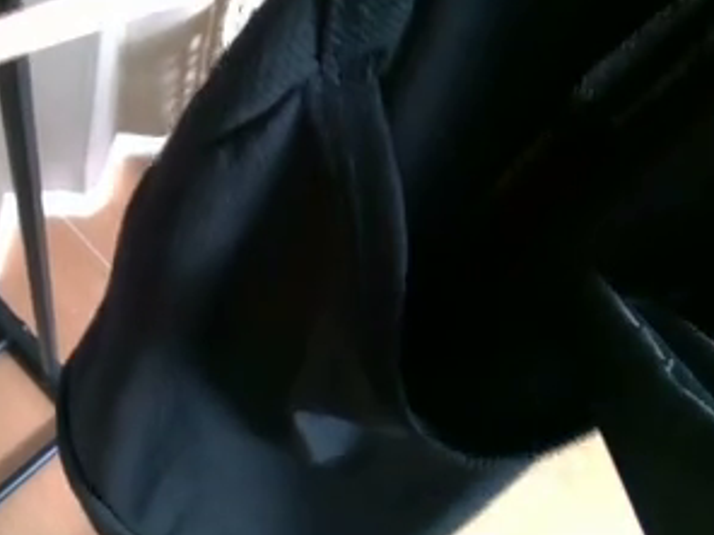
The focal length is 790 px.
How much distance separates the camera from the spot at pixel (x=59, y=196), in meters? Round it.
1.15 meters from the camera.

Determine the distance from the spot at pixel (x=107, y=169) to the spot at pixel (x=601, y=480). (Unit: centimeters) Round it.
Best guess: 91 centimeters.

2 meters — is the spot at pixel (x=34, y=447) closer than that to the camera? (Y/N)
Y

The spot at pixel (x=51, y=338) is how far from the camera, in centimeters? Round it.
I'd estimate 90 centimeters.

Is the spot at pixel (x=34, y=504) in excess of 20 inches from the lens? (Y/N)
Y

